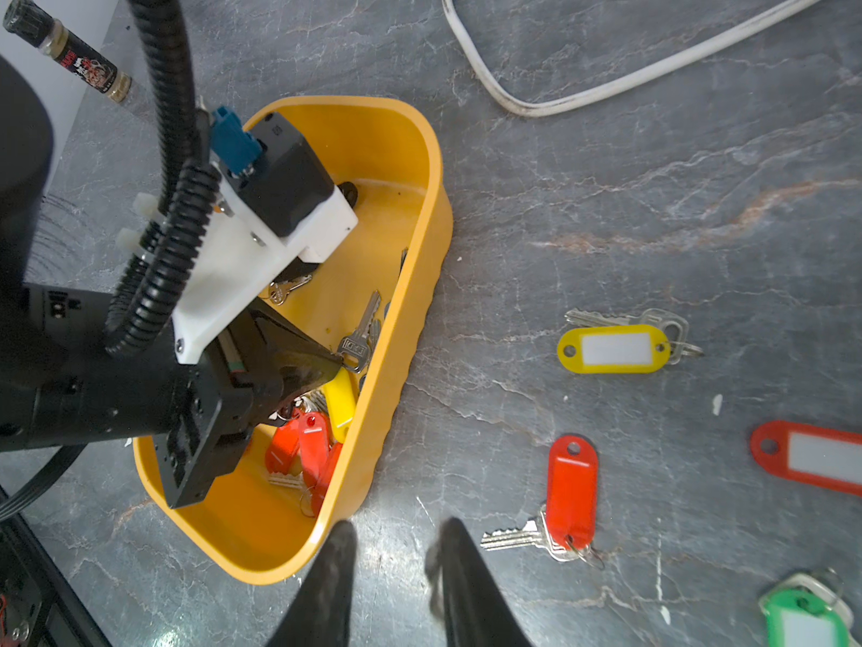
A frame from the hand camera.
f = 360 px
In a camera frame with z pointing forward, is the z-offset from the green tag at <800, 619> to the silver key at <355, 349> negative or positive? positive
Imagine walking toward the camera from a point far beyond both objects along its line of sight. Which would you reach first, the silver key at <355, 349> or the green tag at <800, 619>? the silver key
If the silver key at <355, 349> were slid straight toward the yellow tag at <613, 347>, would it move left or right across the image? right
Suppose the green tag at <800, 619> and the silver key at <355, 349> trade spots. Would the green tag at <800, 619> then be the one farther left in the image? yes
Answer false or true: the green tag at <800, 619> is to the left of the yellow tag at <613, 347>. false
